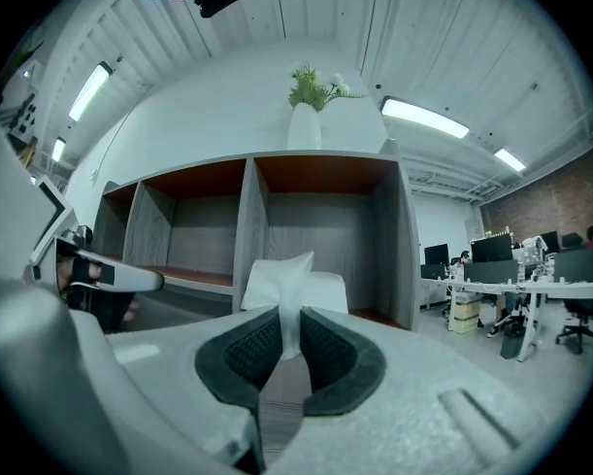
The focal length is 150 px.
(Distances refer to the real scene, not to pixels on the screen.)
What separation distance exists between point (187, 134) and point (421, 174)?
148.84 inches

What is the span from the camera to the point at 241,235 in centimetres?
19.5

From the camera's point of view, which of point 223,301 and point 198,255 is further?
point 198,255

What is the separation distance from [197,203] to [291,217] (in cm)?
27.0

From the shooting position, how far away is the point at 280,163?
23.0cm

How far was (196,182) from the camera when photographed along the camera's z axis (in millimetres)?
276

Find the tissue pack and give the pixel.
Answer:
[294,281]

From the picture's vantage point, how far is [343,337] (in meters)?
0.063

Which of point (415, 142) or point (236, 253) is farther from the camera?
point (415, 142)

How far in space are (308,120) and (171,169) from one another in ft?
0.993

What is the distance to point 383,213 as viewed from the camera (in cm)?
26.1

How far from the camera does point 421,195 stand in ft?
9.465

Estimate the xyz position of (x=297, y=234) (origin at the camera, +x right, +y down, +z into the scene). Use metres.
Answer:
(0.002, -0.006, 0.322)

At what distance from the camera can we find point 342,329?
0.229 feet

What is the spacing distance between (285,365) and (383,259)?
31.8cm

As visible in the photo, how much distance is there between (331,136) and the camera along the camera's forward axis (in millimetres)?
369

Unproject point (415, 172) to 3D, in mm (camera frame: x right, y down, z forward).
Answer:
(2483, -1350, 2400)

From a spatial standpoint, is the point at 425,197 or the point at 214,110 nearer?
the point at 214,110
